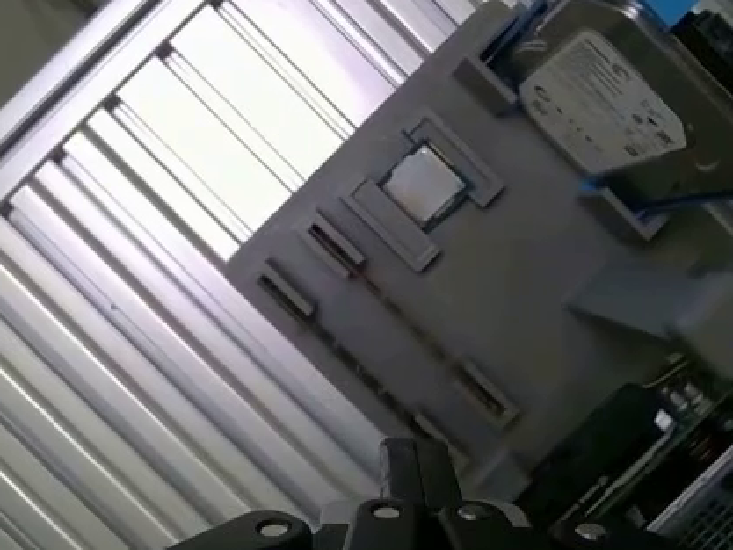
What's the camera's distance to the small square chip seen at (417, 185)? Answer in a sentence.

The small square chip seen at (417, 185) lies at roughly 35.5 cm from the camera.

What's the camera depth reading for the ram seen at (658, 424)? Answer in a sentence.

From the viewpoint of this photo, the ram seen at (658, 424) is 30.2 cm away.

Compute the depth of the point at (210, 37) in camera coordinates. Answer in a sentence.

The camera sees the point at (210, 37) at a depth of 36.2 cm.

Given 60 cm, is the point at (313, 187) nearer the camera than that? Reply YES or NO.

YES.

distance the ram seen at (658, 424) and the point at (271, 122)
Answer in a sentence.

The vector from the ram seen at (658, 424) to the point at (271, 122) has a length of 23.8 cm.

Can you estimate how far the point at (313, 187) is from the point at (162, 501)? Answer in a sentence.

The direct distance between the point at (162, 501) and the point at (313, 187) works out to 18.7 cm.

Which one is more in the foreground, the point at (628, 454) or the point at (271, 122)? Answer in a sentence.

Comparing how far the point at (628, 454) and the point at (271, 122) are from the camera, the nearer is the point at (628, 454).

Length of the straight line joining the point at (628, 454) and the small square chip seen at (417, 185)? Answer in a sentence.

As the crow flies, the point at (628, 454) to the small square chip seen at (417, 185) is 16.0 cm.

